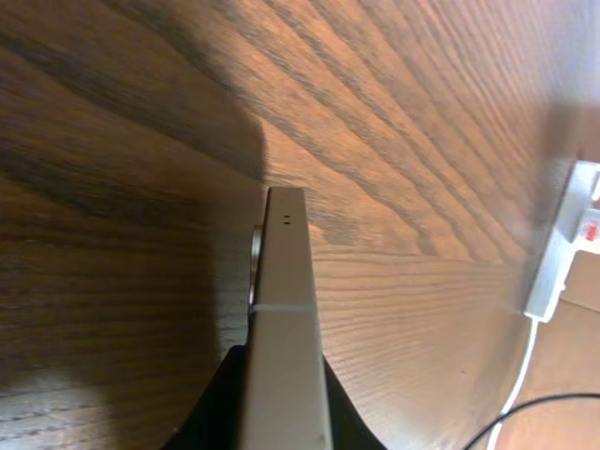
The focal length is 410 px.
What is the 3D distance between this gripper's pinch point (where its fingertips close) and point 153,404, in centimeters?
3.3

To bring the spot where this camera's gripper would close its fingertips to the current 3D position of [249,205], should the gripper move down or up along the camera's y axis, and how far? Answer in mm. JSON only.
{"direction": "up", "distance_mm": 39}

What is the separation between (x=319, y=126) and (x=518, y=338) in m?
0.550

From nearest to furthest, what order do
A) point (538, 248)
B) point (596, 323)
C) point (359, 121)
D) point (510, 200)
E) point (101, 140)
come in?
point (101, 140) < point (359, 121) < point (510, 200) < point (538, 248) < point (596, 323)

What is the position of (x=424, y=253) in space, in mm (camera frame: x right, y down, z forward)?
(64, 15, 215)

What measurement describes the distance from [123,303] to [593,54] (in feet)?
1.676

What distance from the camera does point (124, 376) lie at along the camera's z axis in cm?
9.2

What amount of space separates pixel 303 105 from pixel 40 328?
8.3cm

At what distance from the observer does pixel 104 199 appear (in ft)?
0.253

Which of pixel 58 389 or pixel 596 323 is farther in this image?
pixel 596 323

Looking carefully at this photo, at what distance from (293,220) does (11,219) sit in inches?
2.16

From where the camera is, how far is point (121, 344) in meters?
0.089

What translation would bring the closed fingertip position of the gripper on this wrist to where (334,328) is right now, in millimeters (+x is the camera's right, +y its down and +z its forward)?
(20, 7, 68)

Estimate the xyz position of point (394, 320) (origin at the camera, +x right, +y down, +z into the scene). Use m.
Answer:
(0.048, 0.049, 0.210)

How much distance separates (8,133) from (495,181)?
0.282 meters

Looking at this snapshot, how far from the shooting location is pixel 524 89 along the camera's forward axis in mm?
275

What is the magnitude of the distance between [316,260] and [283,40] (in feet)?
0.232

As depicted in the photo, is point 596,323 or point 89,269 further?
point 596,323

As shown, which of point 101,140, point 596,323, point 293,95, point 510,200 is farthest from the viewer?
point 596,323

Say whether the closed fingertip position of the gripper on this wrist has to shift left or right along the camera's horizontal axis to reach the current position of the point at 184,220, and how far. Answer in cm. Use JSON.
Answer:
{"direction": "left", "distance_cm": 2.1}

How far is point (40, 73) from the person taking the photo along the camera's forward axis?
0.063 m

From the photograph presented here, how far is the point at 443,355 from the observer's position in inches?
11.84

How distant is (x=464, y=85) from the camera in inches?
7.78

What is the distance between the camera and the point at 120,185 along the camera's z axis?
3.10 inches

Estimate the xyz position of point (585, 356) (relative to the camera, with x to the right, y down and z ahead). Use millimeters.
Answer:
(530, 246, 780)

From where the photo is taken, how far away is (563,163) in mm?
464

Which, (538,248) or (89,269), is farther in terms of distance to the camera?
(538,248)
